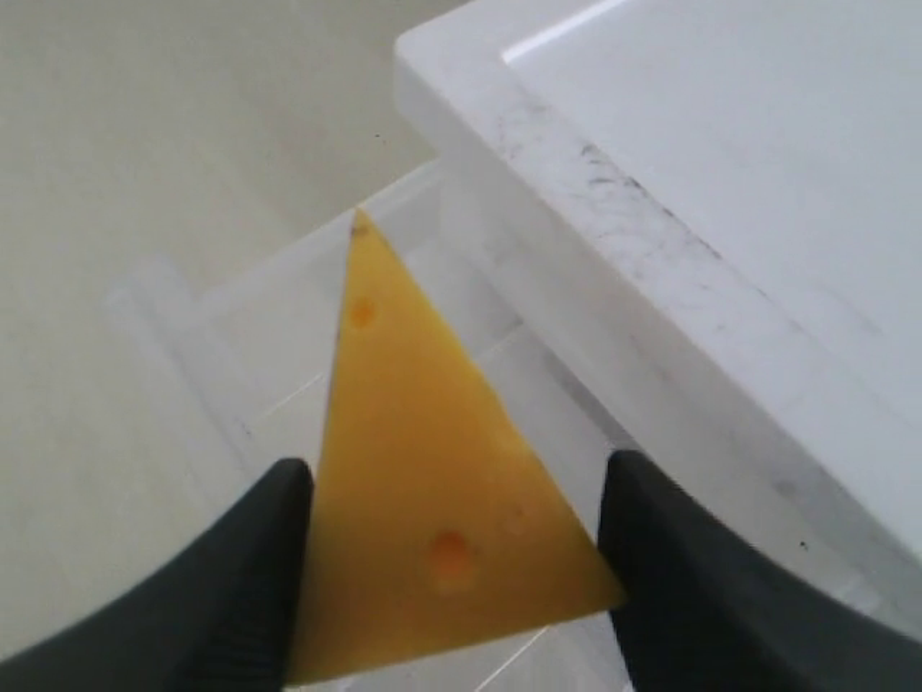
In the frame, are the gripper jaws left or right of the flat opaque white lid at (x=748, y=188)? Left
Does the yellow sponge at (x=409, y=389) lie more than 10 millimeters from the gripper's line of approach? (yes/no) Yes
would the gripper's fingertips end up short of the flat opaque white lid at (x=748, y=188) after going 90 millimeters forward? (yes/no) No
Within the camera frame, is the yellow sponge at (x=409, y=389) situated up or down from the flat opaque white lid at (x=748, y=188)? Down
